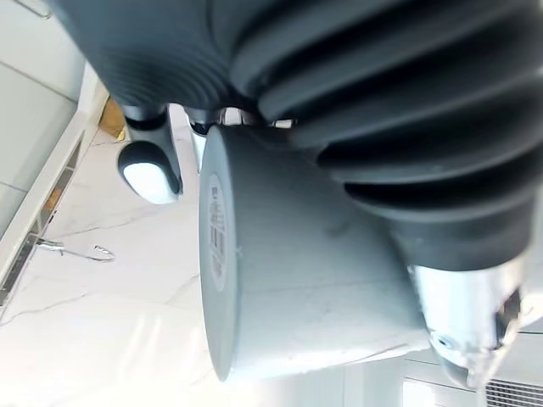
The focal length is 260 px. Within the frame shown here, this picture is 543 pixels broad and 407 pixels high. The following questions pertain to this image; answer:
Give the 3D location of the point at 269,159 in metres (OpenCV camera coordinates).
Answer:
(-0.003, -0.016, 0.080)

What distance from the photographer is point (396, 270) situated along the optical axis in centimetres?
8.0

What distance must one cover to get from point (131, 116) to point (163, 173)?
0.078ft

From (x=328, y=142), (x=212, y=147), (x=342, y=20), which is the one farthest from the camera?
(x=212, y=147)

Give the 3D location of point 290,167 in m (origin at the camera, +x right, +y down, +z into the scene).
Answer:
(0.004, -0.013, 0.080)

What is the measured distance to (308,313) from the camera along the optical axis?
7.4cm

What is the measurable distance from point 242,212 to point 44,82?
1186 mm

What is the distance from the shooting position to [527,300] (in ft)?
0.26

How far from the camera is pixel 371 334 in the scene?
8.0 centimetres

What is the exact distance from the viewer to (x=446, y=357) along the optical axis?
0.08m

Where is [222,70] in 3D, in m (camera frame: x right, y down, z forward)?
(-0.014, -0.036, 0.066)

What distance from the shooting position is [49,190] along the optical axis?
2.722 feet

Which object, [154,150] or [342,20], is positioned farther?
[154,150]

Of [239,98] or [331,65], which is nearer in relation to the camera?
[331,65]

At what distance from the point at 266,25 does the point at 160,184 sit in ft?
0.27

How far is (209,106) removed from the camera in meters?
0.08

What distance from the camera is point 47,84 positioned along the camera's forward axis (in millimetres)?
863

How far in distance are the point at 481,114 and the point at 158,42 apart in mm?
70

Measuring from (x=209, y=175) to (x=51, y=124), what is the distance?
107.8cm

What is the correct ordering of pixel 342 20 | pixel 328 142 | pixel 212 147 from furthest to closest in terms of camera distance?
pixel 212 147
pixel 328 142
pixel 342 20

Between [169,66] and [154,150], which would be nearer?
[169,66]

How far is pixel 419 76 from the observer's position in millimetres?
46
